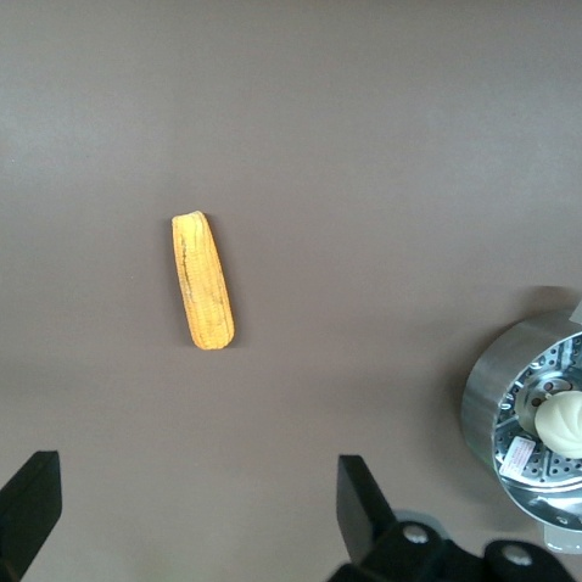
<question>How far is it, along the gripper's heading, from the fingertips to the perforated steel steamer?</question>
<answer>317 mm.</answer>
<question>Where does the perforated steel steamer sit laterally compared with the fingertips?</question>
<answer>Right by 293 mm.</answer>
